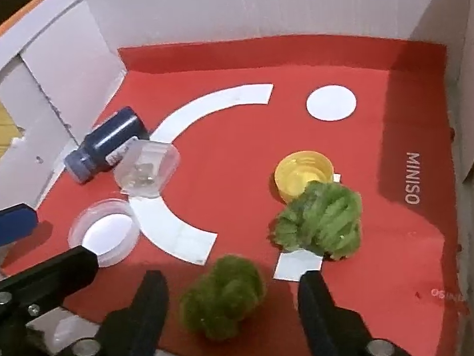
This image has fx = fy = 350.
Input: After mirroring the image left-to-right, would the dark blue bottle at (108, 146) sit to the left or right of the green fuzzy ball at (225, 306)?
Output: right
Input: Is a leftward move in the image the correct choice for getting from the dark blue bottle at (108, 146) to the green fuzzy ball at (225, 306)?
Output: no
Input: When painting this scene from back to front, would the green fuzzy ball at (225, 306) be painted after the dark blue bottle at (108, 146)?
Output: yes
